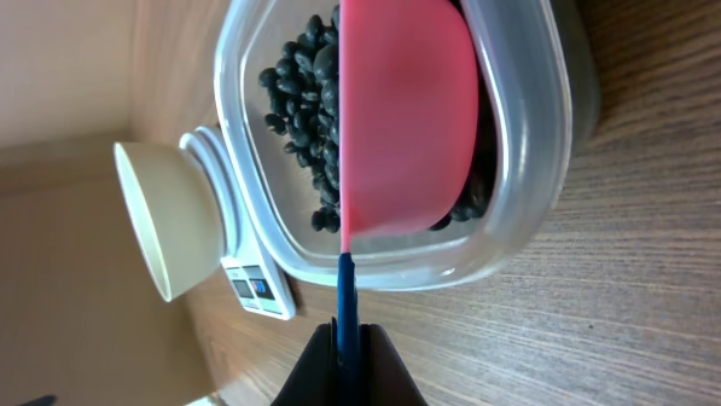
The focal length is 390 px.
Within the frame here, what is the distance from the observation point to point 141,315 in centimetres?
102.6

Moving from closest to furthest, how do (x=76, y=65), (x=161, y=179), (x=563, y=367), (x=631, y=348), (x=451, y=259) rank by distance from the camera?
(x=451, y=259), (x=631, y=348), (x=563, y=367), (x=161, y=179), (x=76, y=65)

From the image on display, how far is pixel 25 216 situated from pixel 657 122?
121.1 cm

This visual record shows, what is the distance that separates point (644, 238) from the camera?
0.129 m

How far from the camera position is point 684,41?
0.107 m

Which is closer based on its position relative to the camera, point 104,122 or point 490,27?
point 490,27

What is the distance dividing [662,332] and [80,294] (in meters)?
1.168

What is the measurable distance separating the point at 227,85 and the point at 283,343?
362 mm

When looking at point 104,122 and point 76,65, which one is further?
point 104,122

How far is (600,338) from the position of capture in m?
0.150

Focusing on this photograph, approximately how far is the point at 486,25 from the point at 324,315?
1.018 ft

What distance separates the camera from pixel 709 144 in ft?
0.358

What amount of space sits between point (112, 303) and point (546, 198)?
1.168 m

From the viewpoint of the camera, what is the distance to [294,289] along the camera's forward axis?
388mm

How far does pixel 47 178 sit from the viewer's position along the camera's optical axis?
0.957 m

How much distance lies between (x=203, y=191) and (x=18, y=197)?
88.3cm

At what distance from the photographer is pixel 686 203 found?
117mm

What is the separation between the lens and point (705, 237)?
0.116 metres

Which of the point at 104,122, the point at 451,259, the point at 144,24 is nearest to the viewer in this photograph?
the point at 451,259

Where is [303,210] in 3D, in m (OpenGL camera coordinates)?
(-0.028, -0.004, -0.193)

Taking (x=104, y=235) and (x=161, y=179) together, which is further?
(x=104, y=235)

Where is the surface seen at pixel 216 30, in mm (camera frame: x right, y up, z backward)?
(-135, 161, -361)

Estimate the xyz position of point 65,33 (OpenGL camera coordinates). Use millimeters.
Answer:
(-453, 261, -585)
